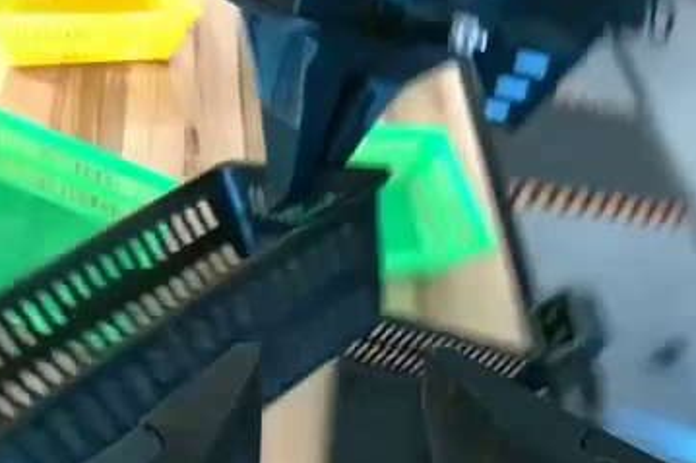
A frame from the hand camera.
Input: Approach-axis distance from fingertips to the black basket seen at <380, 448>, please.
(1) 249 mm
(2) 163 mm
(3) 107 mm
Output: (1)
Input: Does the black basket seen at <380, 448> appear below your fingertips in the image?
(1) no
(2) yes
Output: (2)
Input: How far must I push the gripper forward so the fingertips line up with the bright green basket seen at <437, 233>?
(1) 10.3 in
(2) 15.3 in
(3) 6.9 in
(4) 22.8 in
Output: (2)
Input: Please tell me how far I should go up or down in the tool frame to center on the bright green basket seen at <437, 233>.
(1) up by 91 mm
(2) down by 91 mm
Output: (2)
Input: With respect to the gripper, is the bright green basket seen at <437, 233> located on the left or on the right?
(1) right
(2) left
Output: (1)
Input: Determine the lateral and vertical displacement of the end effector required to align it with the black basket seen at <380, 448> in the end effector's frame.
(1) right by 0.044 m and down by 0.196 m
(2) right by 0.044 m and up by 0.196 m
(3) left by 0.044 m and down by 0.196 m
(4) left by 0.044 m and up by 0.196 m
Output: (1)
